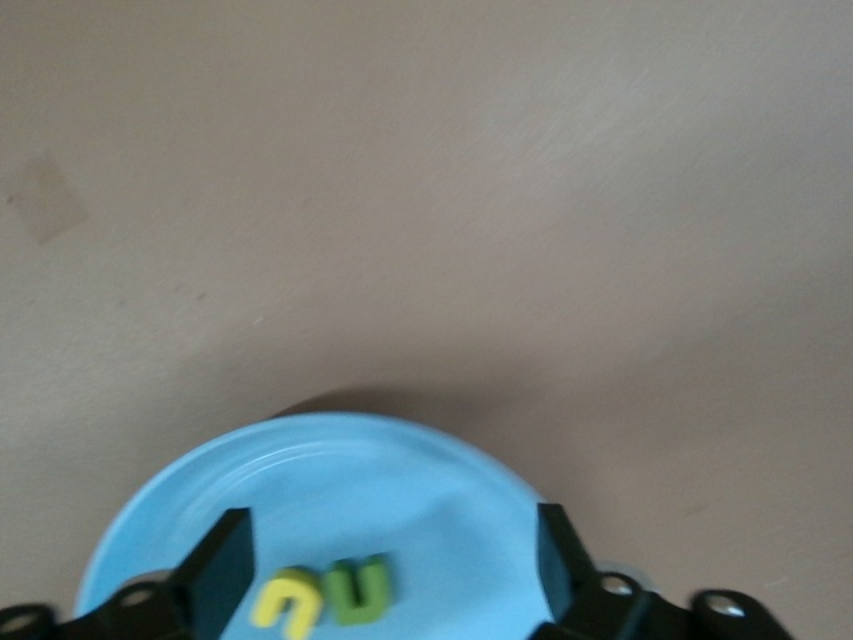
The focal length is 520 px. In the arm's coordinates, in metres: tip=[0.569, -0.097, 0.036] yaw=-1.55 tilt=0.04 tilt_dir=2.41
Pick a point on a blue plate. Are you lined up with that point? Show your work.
Blue plate: pixel (400, 494)
Where the gripper would land: (407, 473)
Error right in the picture: about -0.003 m
Error up in the picture: about -0.009 m
Picture right, in the arm's axes = (cos(yaw), sin(yaw)) = (cos(-1.55), sin(-1.55)) = (0.021, -1.000)
Picture up, in the arm's axes = (-sin(yaw), cos(yaw)) = (1.000, 0.021)
Move = error right * picture right + error up * picture up = -0.003 * (0.021, -1.000) + (-0.009) * (1.000, 0.021) = (-0.009, 0.003) m
Goal = tip + move = (0.569, -0.097) + (-0.009, 0.003) = (0.560, -0.094) m
Distance to move = sqrt((-0.009)^2 + 0.003^2) = 0.009 m
Lined up (within 0.02 m)? 0.009 < 0.02, so yes
